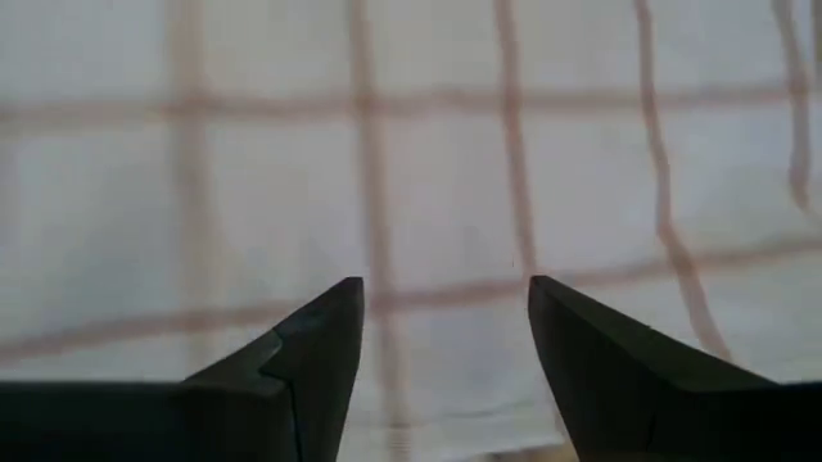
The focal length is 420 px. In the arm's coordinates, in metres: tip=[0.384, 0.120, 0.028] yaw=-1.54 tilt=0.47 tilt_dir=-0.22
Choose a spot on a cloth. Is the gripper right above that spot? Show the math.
Cloth: at (263, 148)
Going straight down, the gripper lands at: (423, 293)
Error right in the picture: about -0.058 m
Error up in the picture: about 0.051 m
Picture right, in the arm's axes = (cos(yaw), sin(yaw)) = (cos(-1.54), sin(-1.54)) = (0.031, -1.000)
Picture up, in the arm's axes = (-sin(yaw), cos(yaw)) = (1.000, 0.031)
Move = error right * picture right + error up * picture up = -0.058 * (0.031, -1.000) + 0.051 * (1.000, 0.031) = (0.049, 0.060) m
New position = tip + move = (0.384, 0.120) + (0.049, 0.060) = (0.433, 0.180) m
Distance to move = sqrt(0.049^2 + 0.060^2) = 0.077 m
Lined up (within 0.02 m)? 0.077 >= 0.02, so no
